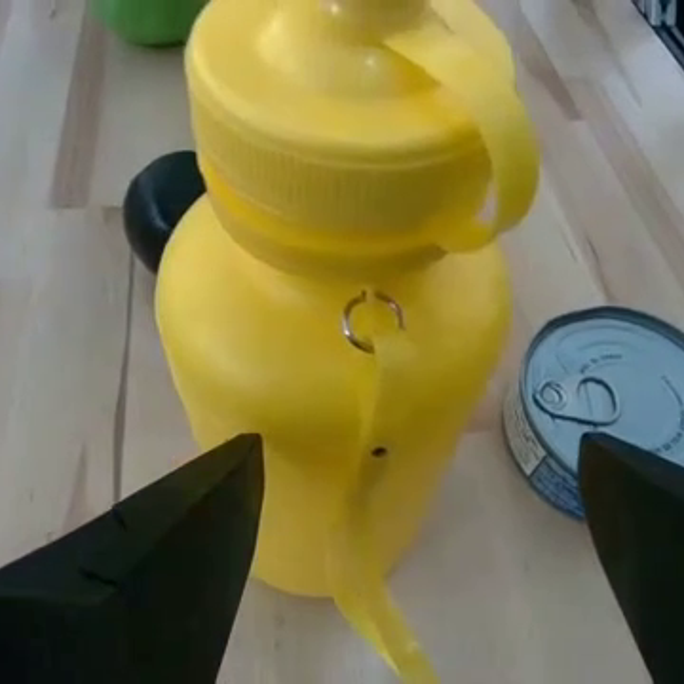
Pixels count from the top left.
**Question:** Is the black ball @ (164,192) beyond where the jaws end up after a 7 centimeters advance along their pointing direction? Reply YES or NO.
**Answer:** YES

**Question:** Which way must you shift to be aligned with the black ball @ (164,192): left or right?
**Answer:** left

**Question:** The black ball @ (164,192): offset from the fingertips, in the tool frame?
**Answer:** 9.4 centimeters to the left, 2.9 centimeters up, 15.9 centimeters forward

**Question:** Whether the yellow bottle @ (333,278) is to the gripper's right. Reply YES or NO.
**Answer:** NO

